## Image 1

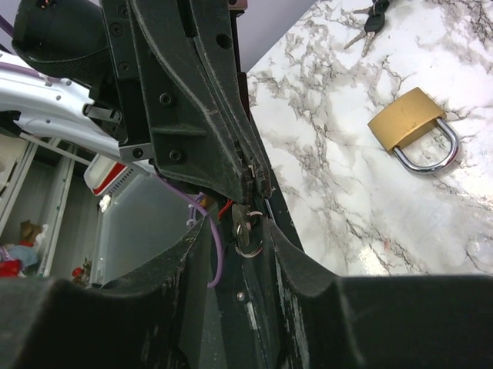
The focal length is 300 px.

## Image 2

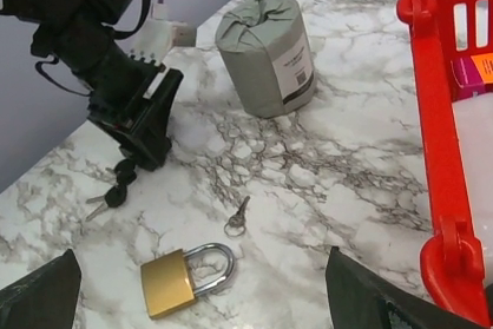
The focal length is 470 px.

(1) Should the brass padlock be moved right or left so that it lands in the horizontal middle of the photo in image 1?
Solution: left
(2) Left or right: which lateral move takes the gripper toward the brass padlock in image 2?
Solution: left
